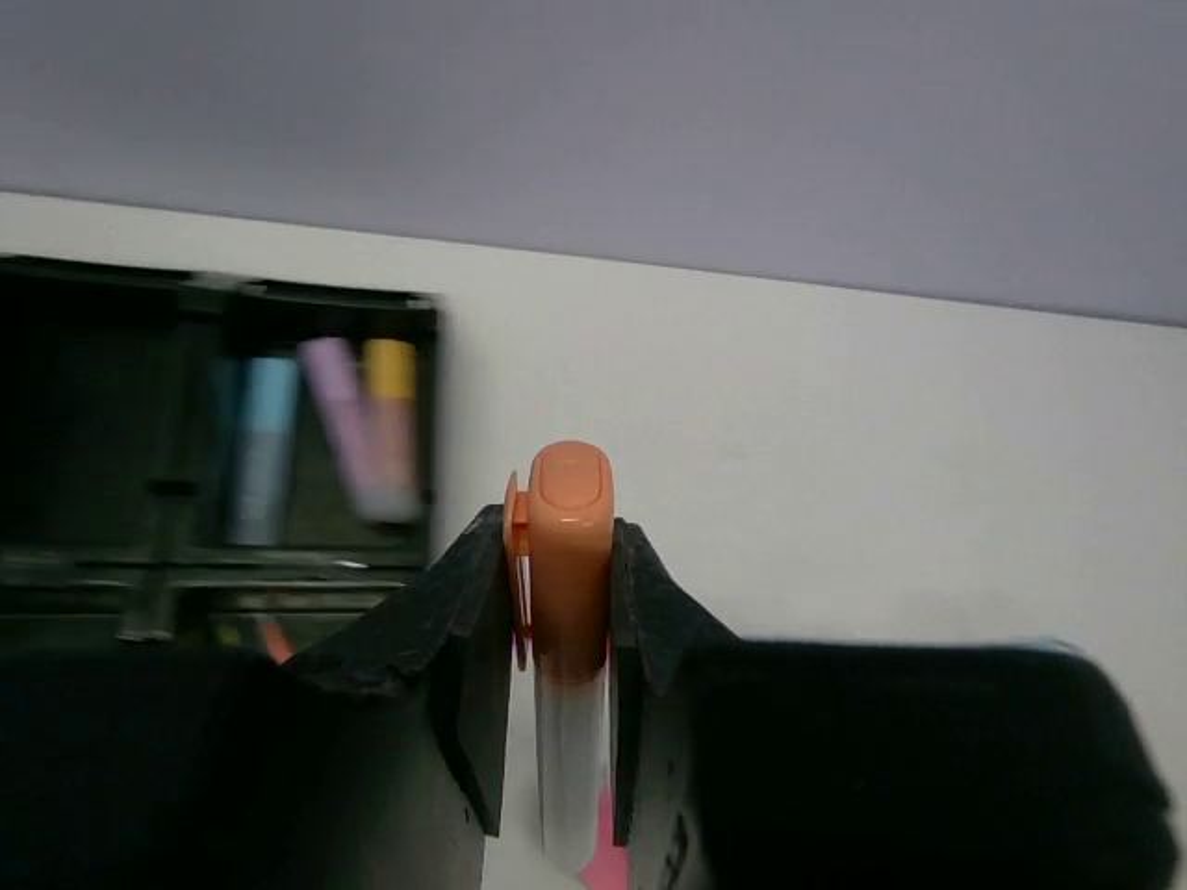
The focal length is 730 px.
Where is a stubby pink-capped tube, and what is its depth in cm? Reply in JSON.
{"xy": [327, 360], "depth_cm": 42.8}
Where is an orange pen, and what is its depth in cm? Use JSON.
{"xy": [559, 523], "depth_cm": 12.1}
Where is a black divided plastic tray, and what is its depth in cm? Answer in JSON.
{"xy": [117, 555], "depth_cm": 31.0}
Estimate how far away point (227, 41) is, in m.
0.35
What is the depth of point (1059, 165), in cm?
45.0
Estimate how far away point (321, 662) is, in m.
0.07
